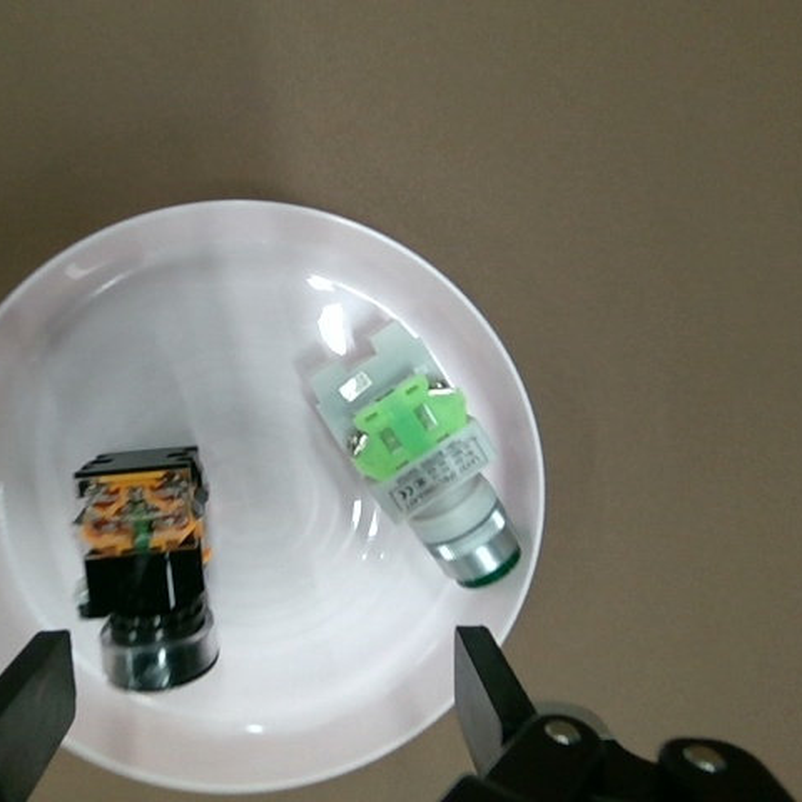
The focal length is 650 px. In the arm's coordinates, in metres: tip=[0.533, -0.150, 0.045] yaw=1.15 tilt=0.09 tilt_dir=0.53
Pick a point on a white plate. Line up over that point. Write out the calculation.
White plate: pixel (181, 326)
Going straight down, the gripper lands at: (260, 558)
Error right in the picture ≈ -0.023 m
Error up in the picture ≈ 0.076 m
Picture right, in the arm's axes = (cos(yaw), sin(yaw)) = (cos(1.15), sin(1.15)) = (0.408, 0.913)
Picture up, in the arm's axes = (-sin(yaw), cos(yaw)) = (-0.913, 0.408)
Move = error right × picture right + error up × picture up = -0.023 × (0.408, 0.913) + 0.076 × (-0.913, 0.408) = (-0.079, 0.010) m
Target = tip + move = (0.533, -0.150) + (-0.079, 0.010) = (0.454, -0.140) m
Length of the move = √((-0.079)² + 0.010²) = 0.080 m
Lined up before the move (within 0.02 m)? 0.080 ≥ 0.02, so no
